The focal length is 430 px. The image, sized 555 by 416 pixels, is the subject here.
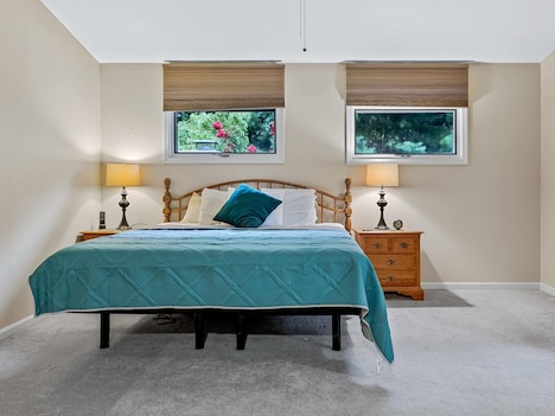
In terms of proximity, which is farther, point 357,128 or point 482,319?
point 357,128

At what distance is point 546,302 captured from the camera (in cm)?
383

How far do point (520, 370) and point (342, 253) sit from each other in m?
1.22

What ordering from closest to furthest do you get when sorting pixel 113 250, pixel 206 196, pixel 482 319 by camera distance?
1. pixel 113 250
2. pixel 482 319
3. pixel 206 196

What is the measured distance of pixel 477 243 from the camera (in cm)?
446

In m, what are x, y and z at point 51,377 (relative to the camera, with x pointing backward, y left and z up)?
(-2.48, 1.25, -0.94)

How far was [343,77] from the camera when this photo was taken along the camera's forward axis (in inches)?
179

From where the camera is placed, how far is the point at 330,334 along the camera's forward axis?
3030 mm

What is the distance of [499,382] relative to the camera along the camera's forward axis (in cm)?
223

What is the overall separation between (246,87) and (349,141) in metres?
1.26

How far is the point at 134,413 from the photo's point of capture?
80.2 inches

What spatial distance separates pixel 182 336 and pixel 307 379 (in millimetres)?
1152

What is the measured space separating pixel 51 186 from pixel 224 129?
70.3 inches

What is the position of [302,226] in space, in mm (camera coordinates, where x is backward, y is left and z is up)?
(-3736, -230, -165)

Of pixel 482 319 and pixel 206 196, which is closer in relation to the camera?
pixel 482 319

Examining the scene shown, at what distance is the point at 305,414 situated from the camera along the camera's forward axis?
1.96m

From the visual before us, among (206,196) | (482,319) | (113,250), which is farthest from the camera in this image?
(206,196)

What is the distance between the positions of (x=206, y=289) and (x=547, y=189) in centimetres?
371

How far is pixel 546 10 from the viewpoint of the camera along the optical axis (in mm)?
3486

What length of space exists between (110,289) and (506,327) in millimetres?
2795

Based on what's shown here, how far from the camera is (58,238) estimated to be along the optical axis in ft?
13.2

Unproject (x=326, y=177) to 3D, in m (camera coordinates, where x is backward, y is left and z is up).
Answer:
(-4.59, -0.54, 0.33)

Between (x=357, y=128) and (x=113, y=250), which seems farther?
(x=357, y=128)
